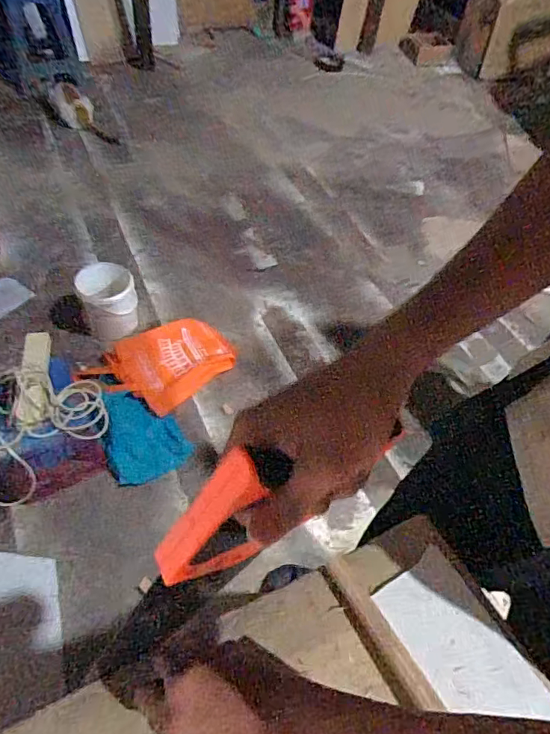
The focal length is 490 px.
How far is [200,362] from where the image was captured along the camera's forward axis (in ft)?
5.14

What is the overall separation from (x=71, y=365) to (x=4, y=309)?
0.43 metres

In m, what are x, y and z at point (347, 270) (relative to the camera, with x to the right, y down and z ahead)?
(0.286, -0.381, 1.945)

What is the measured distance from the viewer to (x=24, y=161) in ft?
6.44

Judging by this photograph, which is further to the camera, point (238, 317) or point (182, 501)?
point (238, 317)

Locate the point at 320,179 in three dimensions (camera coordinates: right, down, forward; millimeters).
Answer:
(225, -937, 2442)

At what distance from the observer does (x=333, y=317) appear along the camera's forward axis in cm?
178.1

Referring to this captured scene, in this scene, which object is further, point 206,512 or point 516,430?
point 516,430

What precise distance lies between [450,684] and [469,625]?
0.06 m

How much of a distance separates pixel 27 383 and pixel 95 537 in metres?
0.43

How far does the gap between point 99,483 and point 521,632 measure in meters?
1.09

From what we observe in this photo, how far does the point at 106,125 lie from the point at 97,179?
295 mm

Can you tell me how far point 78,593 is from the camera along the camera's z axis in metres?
1.15

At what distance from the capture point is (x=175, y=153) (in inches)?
82.85

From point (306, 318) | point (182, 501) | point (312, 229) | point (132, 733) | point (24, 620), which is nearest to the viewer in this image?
point (132, 733)

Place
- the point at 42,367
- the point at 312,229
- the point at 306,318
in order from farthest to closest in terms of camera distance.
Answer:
the point at 312,229 > the point at 306,318 > the point at 42,367

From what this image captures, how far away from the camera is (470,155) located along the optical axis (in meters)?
2.42

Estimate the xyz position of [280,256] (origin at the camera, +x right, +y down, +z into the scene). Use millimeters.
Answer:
(22, -433, 1926)

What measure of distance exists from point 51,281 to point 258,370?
0.80m

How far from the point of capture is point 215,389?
1541 millimetres

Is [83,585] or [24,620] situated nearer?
[24,620]

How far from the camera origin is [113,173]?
2.07 meters

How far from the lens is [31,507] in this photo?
48.70 inches
